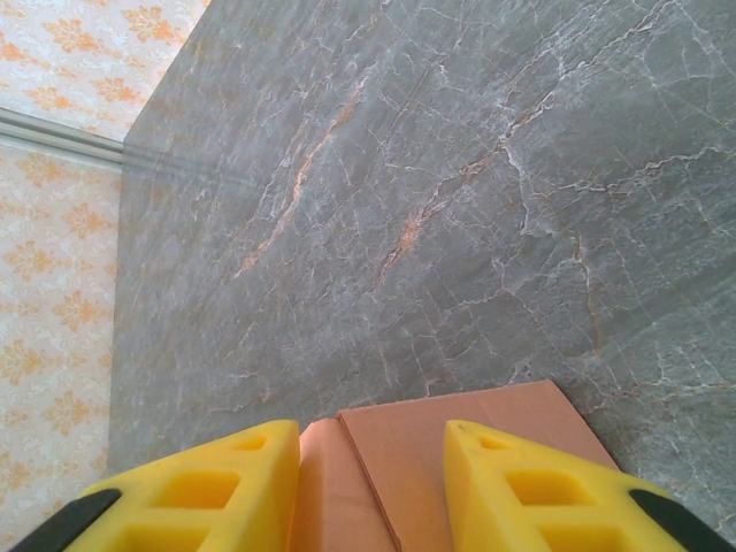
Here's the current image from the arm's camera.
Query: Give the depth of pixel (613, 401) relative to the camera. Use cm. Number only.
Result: 14.8
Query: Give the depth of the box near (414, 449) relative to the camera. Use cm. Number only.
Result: 10.2
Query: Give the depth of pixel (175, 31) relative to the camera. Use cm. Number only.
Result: 51.8
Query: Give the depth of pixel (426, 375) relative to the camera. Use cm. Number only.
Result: 20.6
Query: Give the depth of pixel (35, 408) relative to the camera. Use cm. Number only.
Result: 58.5
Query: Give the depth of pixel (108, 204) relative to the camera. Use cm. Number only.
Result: 71.6
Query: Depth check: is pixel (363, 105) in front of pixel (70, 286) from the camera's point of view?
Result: Yes
